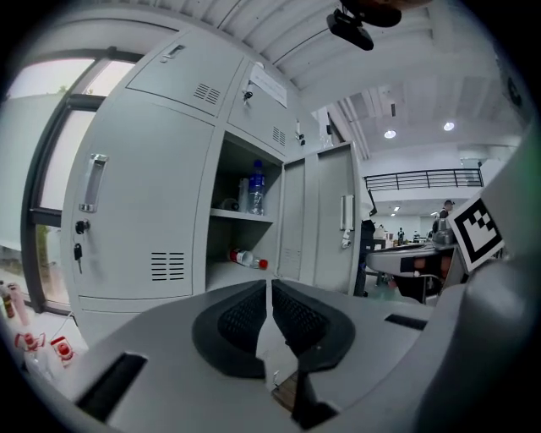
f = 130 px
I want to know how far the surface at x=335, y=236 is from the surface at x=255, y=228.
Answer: 35.3 centimeters
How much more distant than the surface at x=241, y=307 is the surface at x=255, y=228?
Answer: 50.7 centimeters
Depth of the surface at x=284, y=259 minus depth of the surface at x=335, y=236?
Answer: 11.3 centimeters
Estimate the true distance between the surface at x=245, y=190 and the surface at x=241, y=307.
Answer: 56.5 centimeters
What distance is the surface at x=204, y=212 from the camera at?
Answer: 27.4 centimeters
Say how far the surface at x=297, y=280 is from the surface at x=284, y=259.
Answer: 8.5 centimeters
